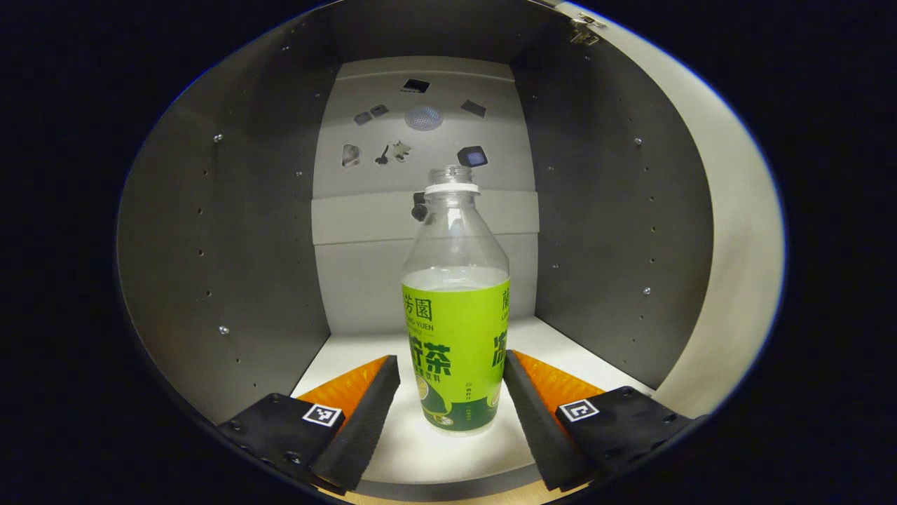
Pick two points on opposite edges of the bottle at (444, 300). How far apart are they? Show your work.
Physical span ≈ 5.5 cm
Endpoints: (403, 300), (509, 300)
Apparent span = 509 - 403 = 106 px
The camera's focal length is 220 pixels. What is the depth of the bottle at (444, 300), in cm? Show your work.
Depth = focal length · physical span / apparent span = 220 · 5.5 / 106 = 11.4 cm
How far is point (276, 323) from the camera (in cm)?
17.3
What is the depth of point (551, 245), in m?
0.309
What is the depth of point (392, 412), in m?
0.144
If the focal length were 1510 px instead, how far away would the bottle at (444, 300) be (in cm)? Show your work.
Depth = focal length · physical span / apparent span = 1510 · 5.5 / 106 = 78.3 cm
